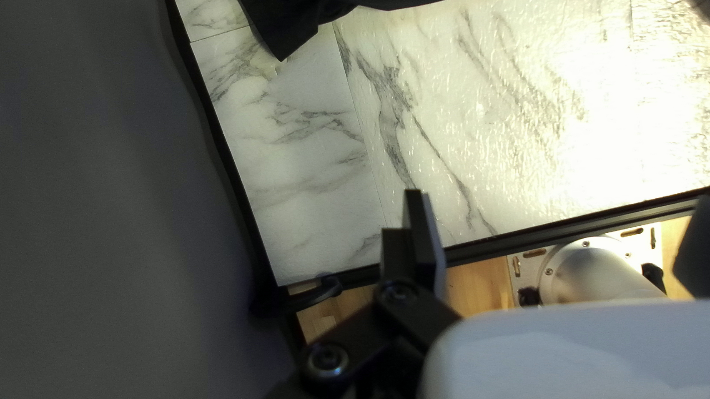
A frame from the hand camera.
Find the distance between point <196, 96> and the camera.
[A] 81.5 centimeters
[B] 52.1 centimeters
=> [B] 52.1 centimeters
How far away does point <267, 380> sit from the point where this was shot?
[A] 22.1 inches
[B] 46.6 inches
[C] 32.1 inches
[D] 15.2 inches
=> [A] 22.1 inches
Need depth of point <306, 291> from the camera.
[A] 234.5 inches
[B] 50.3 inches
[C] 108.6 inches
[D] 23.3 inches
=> [D] 23.3 inches
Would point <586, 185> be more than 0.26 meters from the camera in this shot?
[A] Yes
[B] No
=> [A] Yes
